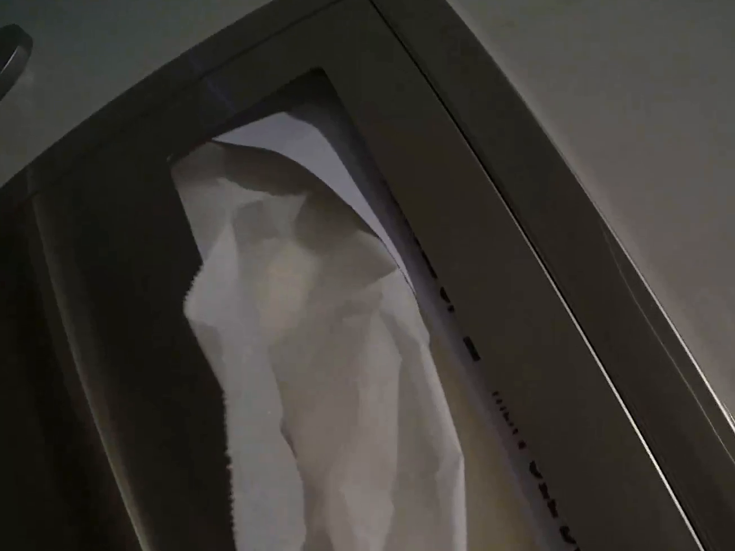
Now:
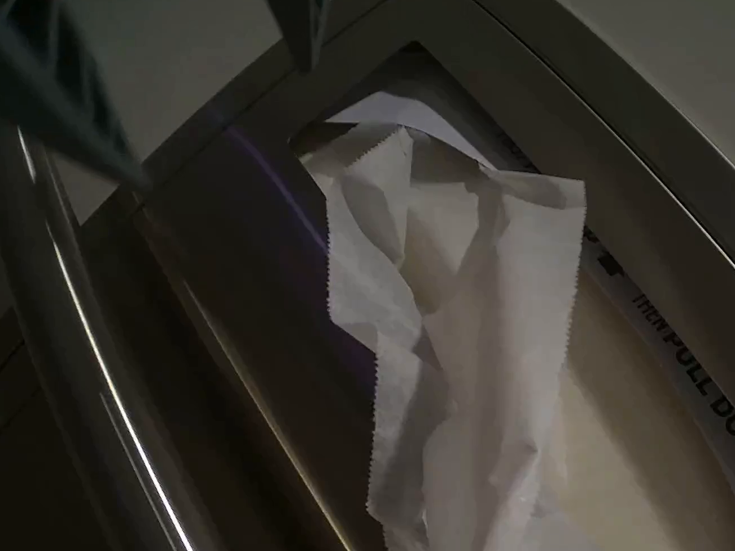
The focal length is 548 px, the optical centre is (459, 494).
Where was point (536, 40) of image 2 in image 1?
[447, 84]
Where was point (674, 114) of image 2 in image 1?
[578, 189]
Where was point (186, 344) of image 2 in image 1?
[26, 360]
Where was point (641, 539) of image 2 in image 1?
out of view
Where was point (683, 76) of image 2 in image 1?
[601, 146]
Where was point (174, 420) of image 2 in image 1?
out of view
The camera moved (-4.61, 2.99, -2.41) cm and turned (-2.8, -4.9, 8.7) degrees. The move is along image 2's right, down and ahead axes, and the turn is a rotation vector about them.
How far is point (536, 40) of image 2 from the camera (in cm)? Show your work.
In image 1: (447, 84)
Lens distortion: too large to triangulate
Depth by eye ≈ 21.4 cm
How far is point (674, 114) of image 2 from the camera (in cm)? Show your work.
In image 1: (578, 189)
Lens distortion: too large to triangulate
Depth by eye ≈ 19.8 cm
